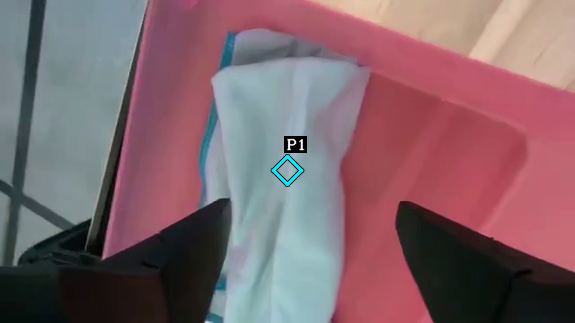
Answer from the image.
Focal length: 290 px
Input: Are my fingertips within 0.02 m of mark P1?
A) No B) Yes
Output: A
